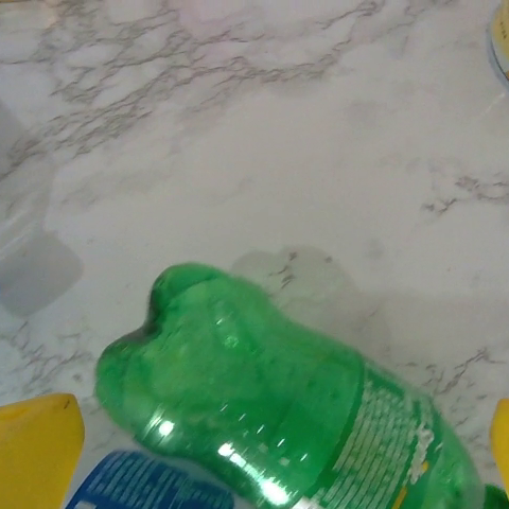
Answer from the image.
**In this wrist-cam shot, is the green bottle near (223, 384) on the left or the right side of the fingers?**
Left.

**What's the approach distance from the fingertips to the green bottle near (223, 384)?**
0.024 meters.

